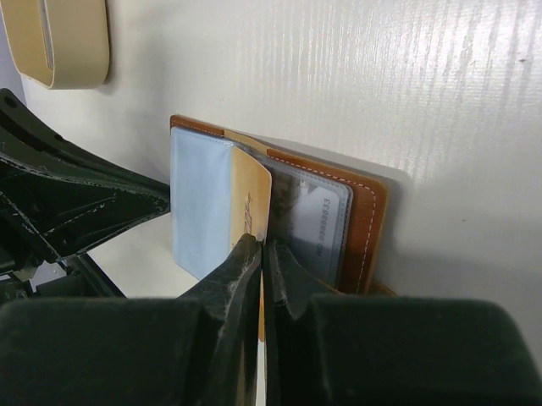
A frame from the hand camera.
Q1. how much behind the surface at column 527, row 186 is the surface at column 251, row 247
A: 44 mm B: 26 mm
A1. B

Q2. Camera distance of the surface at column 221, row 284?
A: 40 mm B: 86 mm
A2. B

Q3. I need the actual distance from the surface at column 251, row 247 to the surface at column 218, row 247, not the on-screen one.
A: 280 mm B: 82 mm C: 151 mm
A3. B

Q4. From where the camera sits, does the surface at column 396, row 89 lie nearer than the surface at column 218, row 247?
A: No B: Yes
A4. B

